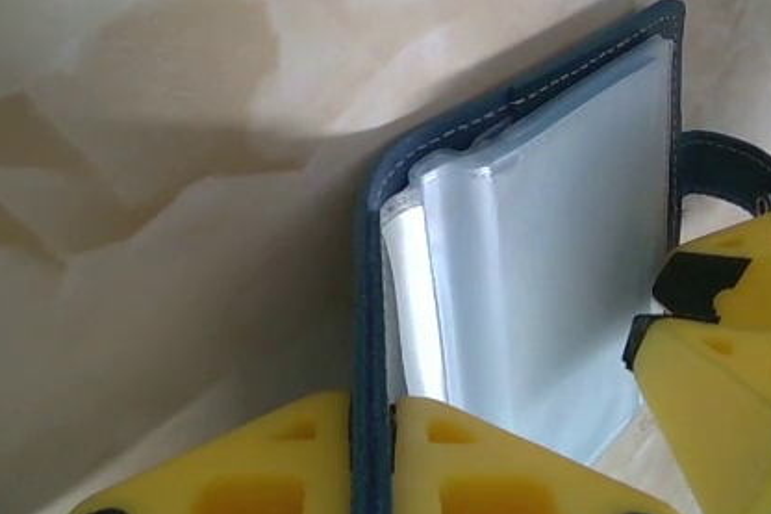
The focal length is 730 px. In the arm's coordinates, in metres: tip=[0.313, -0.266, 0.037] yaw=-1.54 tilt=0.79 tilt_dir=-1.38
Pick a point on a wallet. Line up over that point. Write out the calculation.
Wallet: at (518, 225)
Where the gripper would land: (269, 363)
Gap right in the image: about 0.040 m
Gap up in the image: about 0.015 m
Image right, in the arm's axes = (cos(yaw), sin(yaw)) = (cos(-1.54), sin(-1.54)) = (0.031, -1.000)
Image up, in the arm's axes = (-sin(yaw), cos(yaw)) = (1.000, 0.031)
Move = gap right * image right + gap up * image up = 0.040 * (0.031, -1.000) + 0.015 * (1.000, 0.031) = (0.016, -0.040) m
New position = tip + move = (0.313, -0.266) + (0.016, -0.040) = (0.329, -0.306) m
Distance to move = sqrt(0.016^2 + (-0.040)^2) = 0.043 m
Lined up before the move (within 0.02 m)? 0.043 >= 0.02, so no
